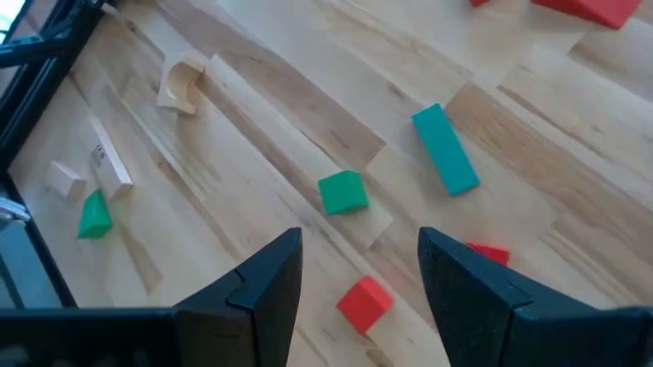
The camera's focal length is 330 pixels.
The vertical direction in the image that takes the gripper away from the red block @ (363, 305) is up.
The answer for where the red block @ (363, 305) is vertically in the image relative to the green cube @ (343, 194) is down.
